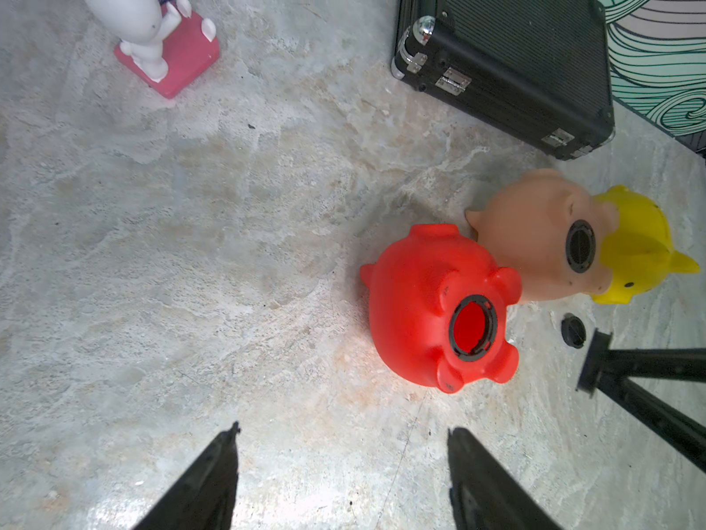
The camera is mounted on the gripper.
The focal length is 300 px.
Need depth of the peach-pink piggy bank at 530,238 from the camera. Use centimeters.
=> I'd say 27 centimeters.
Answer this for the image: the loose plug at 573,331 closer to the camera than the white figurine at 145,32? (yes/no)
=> no
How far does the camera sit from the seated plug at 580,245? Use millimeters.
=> Maybe 273 millimeters.
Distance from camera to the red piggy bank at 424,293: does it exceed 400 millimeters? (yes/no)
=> no
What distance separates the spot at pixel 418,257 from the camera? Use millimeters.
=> About 216 millimeters from the camera.
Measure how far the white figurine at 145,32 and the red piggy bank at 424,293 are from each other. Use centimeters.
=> About 24 centimeters, straight-line.
